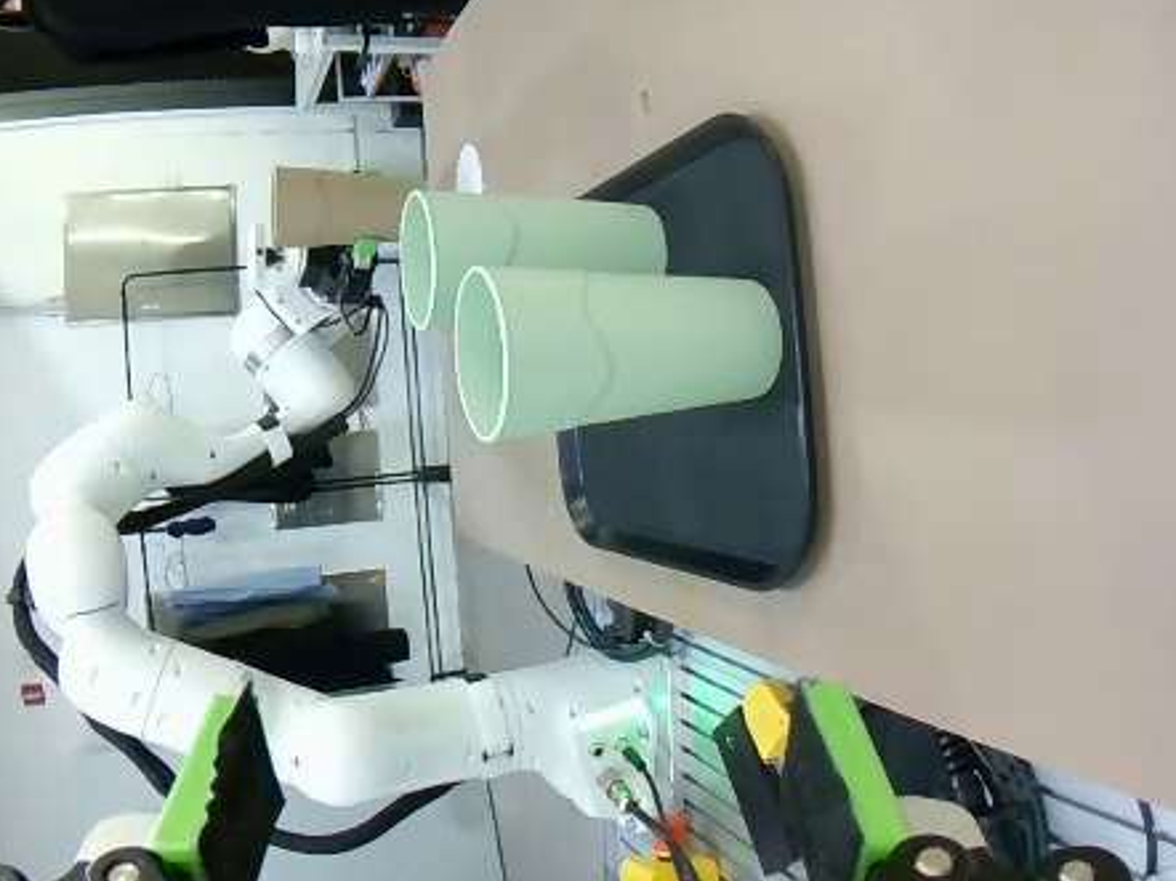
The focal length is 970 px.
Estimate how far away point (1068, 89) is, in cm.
29.7
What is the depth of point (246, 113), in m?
4.155
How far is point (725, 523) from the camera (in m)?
0.564
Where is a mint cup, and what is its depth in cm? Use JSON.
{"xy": [560, 347], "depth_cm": 44.5}
